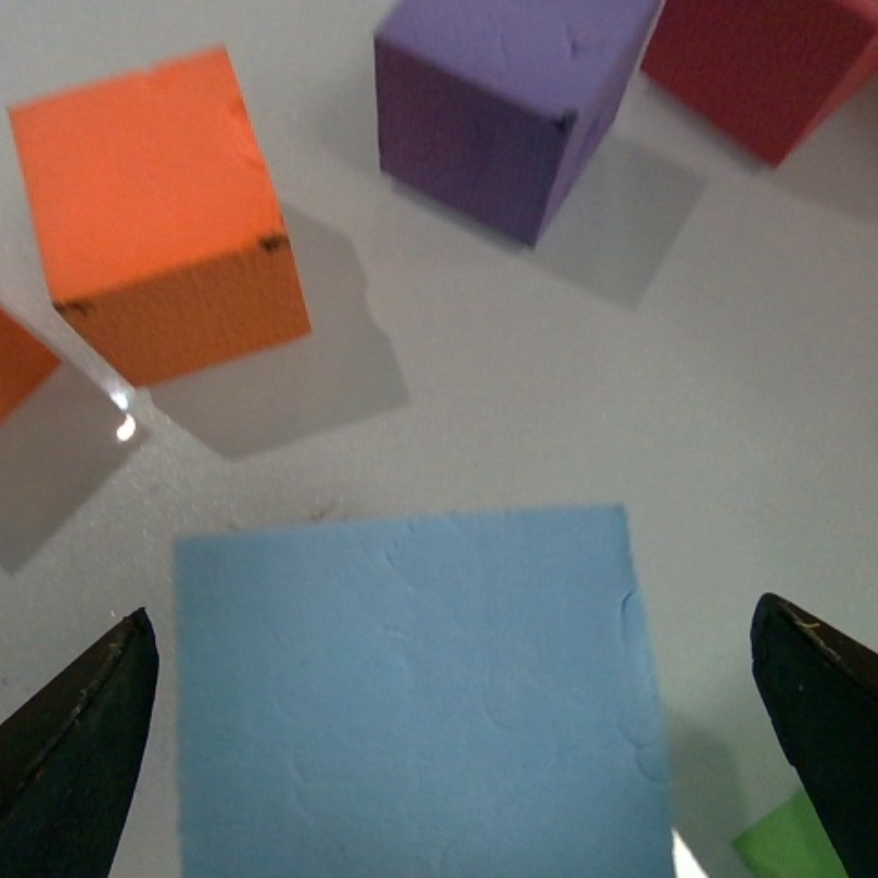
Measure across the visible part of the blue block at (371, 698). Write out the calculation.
Actual span ≈ 5.8 cm
Opposite edges: (177, 703), (654, 692)
Apparent span = √((654 - 177)² + (703 - 692)²) = 477 px
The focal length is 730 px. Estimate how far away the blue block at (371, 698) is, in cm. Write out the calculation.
Depth = focal length · actual span / apparent span = 730 · 5.8 / 477 = 8.9 cm
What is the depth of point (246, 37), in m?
0.263
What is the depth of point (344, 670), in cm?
9.0
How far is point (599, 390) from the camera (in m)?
0.226
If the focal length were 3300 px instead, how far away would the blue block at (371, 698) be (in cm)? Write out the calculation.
Depth = focal length · actual span / apparent span = 3300 · 5.8 / 477 = 40.1 cm
